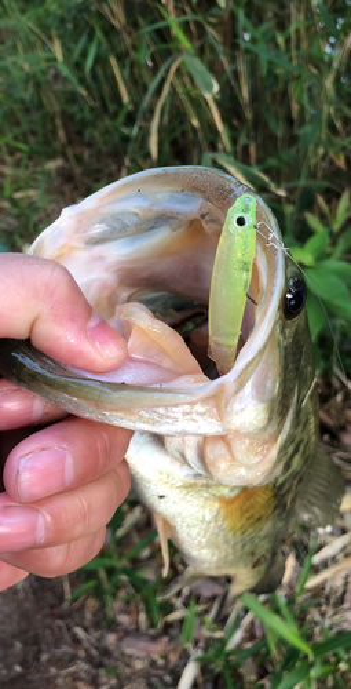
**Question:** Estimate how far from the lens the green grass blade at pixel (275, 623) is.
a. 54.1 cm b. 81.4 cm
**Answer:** a.

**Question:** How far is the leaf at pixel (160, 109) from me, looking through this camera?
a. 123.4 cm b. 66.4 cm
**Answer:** b.

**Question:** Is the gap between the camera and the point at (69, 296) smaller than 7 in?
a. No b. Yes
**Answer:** a.

